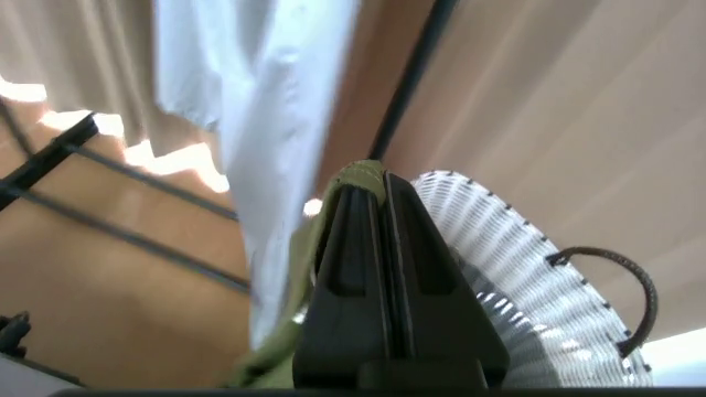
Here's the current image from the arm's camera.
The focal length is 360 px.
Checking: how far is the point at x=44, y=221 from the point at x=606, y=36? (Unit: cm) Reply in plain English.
Going straight from the point at x=44, y=221 to the point at x=606, y=36 covers 108.3 cm.

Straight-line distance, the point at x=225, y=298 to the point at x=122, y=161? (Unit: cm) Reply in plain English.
The straight-line distance between the point at x=225, y=298 and the point at x=122, y=161 is 43.7 cm.

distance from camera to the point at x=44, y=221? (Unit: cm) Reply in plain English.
From where the picture was taken, the point at x=44, y=221 is about 74.7 cm away.

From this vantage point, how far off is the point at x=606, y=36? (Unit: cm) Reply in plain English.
Looking through the camera, the point at x=606, y=36 is about 50.0 cm away.

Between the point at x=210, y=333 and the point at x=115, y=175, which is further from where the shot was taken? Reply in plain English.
Seen from the camera, of the point at x=115, y=175 and the point at x=210, y=333 the further one is the point at x=115, y=175.

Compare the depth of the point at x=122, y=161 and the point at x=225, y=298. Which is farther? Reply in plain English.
Looking at the point at x=122, y=161 and the point at x=225, y=298, the one further back is the point at x=122, y=161.

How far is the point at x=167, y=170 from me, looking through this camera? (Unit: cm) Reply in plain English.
The range from the camera to the point at x=167, y=170 is 87.8 cm.

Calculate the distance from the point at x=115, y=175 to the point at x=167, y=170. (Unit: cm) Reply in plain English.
Measured point to point, the point at x=115, y=175 and the point at x=167, y=170 are 11.5 cm apart.

